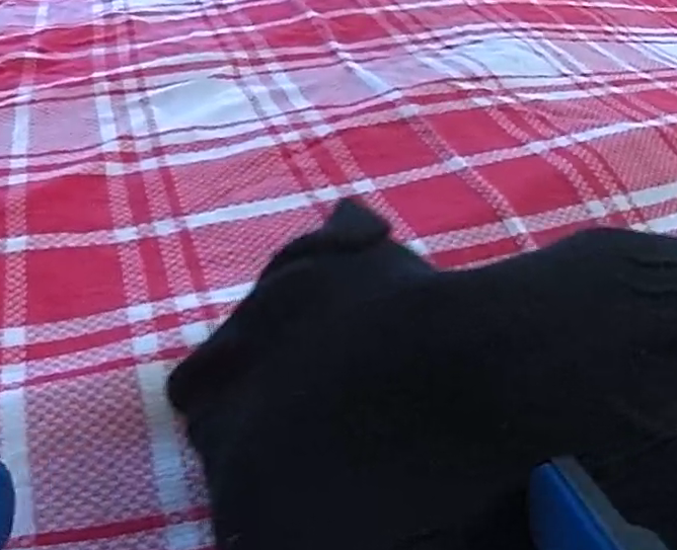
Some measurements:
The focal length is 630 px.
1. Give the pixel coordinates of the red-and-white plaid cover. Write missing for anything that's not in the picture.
(41, 157)
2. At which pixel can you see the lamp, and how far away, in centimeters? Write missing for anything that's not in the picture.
missing
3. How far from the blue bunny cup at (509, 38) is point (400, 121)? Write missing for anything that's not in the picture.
missing
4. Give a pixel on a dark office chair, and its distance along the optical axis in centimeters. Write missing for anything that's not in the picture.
missing
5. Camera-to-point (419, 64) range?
28.8cm.
